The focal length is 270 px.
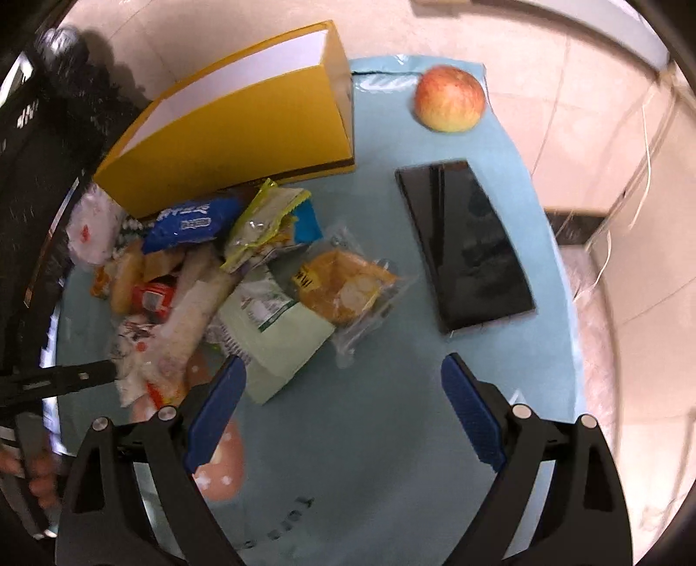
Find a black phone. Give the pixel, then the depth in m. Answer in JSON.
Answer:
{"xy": [465, 243], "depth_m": 0.185}

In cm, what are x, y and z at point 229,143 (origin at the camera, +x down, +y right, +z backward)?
(-12.9, -10.5, -20.1)

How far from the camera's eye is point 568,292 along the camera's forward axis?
0.505 feet

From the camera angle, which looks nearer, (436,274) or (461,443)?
(461,443)

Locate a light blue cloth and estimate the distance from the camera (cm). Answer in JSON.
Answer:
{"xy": [391, 435], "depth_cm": 15.2}

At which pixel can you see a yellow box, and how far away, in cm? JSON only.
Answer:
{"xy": [244, 135], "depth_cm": 19.5}

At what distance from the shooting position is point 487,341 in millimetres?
160

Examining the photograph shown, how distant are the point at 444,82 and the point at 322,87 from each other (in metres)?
0.12

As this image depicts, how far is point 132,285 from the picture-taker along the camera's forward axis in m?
0.21

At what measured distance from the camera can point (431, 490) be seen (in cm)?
12.9

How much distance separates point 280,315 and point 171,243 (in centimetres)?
11.5

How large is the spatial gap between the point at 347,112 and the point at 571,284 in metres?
1.10

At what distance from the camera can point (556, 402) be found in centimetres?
12.8

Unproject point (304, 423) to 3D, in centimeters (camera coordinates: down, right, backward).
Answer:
(9.6, -2.8, -16.7)

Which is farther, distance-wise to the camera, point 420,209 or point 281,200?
point 420,209

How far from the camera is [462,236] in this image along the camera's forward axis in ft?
0.62

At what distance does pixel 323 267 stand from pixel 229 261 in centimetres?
7.1

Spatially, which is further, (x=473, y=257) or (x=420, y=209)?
(x=420, y=209)

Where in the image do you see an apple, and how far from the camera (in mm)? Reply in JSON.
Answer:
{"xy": [450, 98], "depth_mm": 194}

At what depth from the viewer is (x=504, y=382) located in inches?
5.73

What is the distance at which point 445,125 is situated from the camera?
22.6cm
